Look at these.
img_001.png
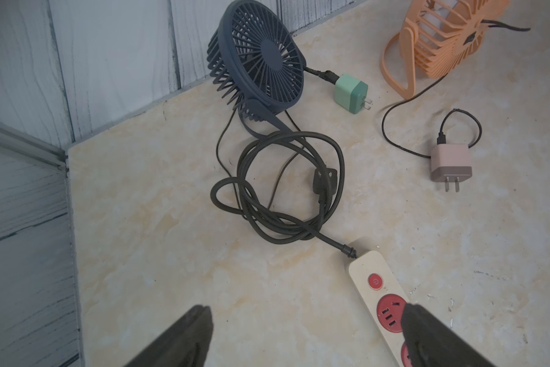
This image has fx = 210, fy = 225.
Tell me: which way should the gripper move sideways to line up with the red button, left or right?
Right

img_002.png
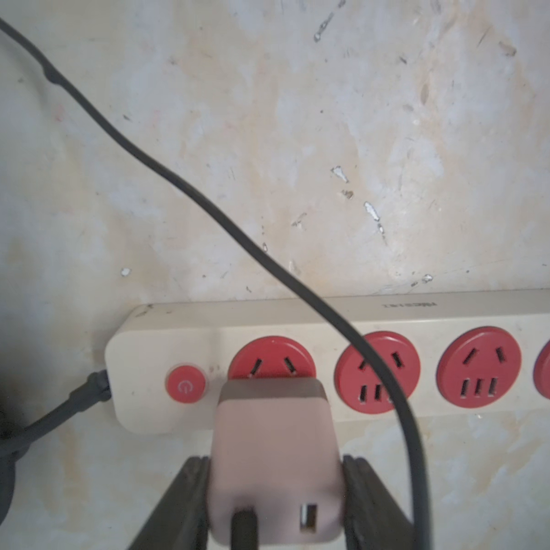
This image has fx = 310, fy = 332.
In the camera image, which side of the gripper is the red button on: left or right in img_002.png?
Left

